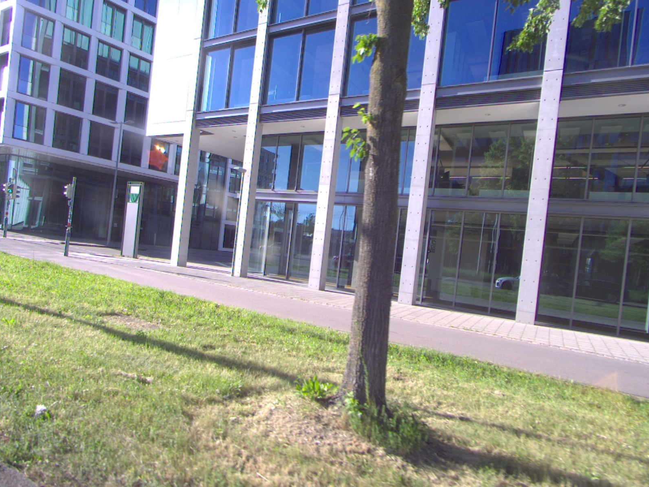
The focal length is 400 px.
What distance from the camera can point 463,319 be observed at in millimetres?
11749

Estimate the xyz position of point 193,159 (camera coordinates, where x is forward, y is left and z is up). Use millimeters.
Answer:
(20079, 6596, 4069)

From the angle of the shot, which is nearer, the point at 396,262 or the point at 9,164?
the point at 396,262

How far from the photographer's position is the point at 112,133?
36.0 meters

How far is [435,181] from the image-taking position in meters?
15.9

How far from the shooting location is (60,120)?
3277 cm

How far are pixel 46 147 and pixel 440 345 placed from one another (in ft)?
117

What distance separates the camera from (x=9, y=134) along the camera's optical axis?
99.4 feet

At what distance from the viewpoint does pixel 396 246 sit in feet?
10.4

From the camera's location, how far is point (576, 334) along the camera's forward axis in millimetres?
10976

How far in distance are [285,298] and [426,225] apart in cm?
668

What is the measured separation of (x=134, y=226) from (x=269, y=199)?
8317 mm

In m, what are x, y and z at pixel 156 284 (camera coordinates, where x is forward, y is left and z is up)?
(12.60, 5.34, -1.27)

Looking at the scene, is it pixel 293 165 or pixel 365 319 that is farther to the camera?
pixel 293 165

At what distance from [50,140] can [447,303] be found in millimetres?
33271

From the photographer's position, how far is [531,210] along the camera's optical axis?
12317 millimetres

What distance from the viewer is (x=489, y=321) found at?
469 inches

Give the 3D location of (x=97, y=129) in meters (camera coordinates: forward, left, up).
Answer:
(35.02, 20.02, 9.62)

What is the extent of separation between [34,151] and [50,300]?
106ft

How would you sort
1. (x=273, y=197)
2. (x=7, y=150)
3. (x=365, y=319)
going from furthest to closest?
(x=7, y=150), (x=273, y=197), (x=365, y=319)

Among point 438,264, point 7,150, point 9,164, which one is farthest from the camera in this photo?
point 9,164

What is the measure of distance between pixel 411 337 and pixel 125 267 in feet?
41.7

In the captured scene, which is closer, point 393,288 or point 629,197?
point 393,288
